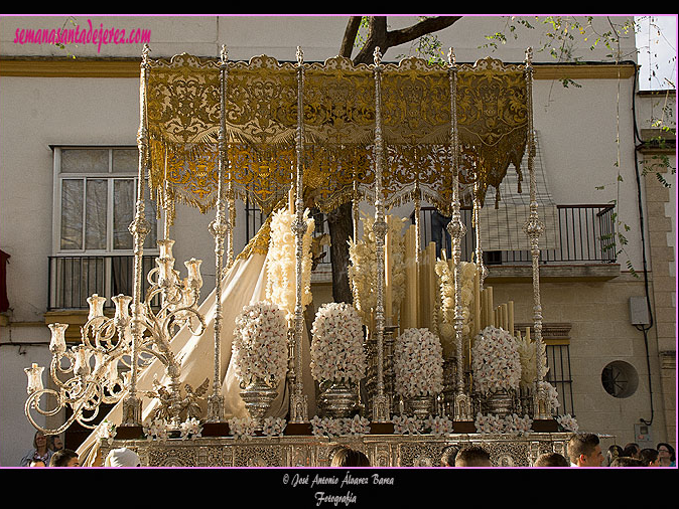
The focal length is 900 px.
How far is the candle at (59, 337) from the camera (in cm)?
707.4
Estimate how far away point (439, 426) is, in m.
6.367
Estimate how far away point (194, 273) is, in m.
8.227
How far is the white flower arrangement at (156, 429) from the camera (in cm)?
619.1
